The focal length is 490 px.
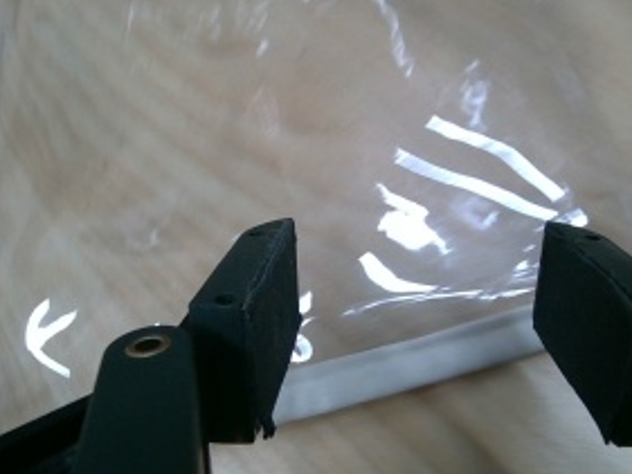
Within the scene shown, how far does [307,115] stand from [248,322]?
0.106 m

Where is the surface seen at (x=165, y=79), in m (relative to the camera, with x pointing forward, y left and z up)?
(0.182, 0.053, 0.056)

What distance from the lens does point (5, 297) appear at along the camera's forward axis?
15.3cm

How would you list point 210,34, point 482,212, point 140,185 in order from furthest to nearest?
point 210,34 → point 140,185 → point 482,212

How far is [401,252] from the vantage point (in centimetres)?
13.5

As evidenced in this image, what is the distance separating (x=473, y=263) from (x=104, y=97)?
14.0cm

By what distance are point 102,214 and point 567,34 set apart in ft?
0.539

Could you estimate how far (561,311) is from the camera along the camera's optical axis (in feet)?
0.279

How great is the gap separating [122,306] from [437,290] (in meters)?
0.088

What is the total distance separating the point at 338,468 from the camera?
0.114 metres

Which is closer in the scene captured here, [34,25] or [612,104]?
[612,104]

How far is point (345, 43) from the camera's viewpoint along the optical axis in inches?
6.88

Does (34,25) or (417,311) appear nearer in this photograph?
(417,311)

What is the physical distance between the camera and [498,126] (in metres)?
0.148

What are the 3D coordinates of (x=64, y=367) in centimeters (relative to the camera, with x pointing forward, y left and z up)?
(13.9, 6.7, -3.5)

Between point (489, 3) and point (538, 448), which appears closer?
point (538, 448)

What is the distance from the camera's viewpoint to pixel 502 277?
0.415 ft

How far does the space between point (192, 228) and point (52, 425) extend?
0.088 m

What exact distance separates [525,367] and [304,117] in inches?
4.01

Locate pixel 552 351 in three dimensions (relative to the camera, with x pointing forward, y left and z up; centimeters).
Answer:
(8.8, -4.5, -2.2)

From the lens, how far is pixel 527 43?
0.160m

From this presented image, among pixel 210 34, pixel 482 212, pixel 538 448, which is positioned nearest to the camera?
pixel 538 448

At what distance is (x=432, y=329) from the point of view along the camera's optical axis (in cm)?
12.4
